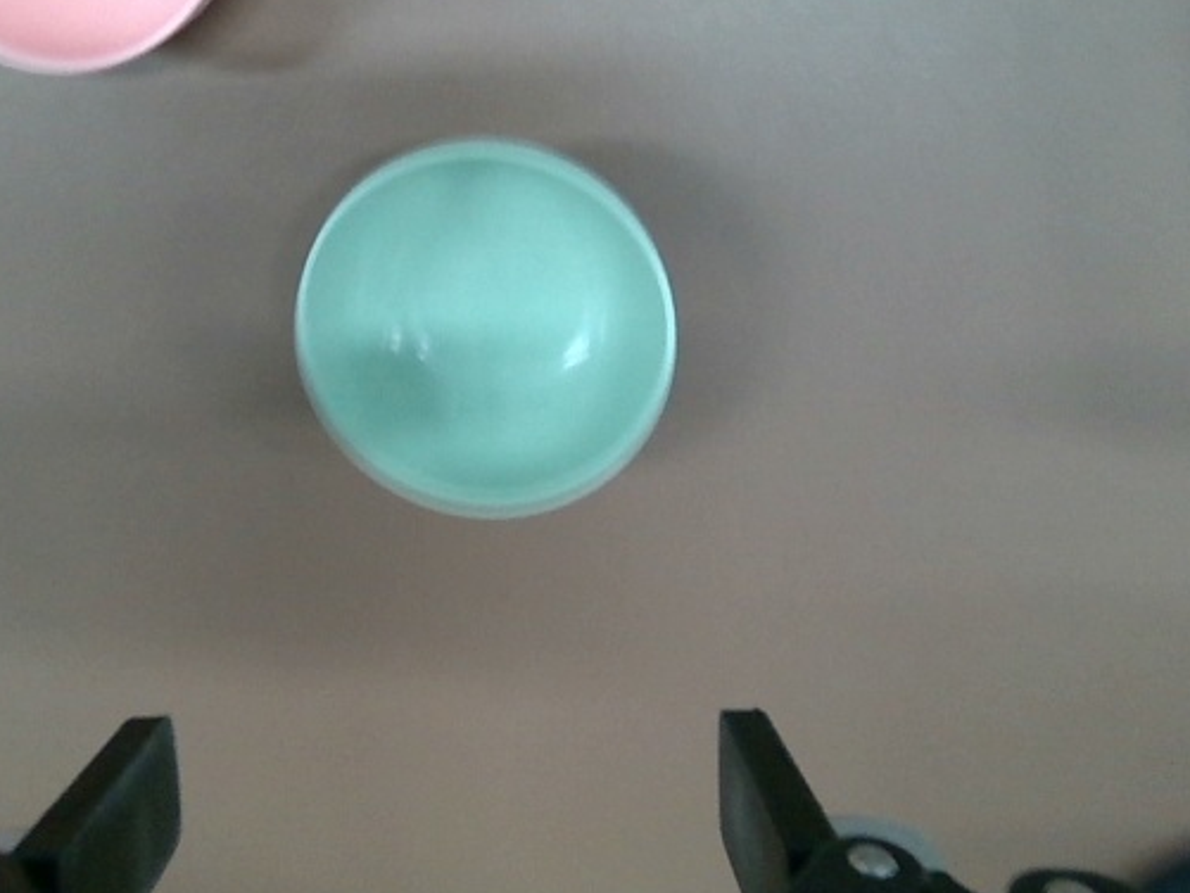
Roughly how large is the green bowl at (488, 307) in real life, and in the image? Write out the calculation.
Actual span ~ 14.3 cm
Opposite edges: (295, 328), (675, 328)
Span in the image = 675 - 295 = 380 px
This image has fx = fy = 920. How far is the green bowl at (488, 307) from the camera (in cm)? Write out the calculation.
Depth = focal length * actual span / span in the image = 920 * 14.3 / 380 = 34.6 cm
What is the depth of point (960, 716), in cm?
42.3
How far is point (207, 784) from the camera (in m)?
0.492
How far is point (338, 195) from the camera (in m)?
0.370
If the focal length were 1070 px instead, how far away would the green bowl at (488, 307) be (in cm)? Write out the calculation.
Depth = focal length * actual span / span in the image = 1070 * 14.3 / 380 = 40.3 cm
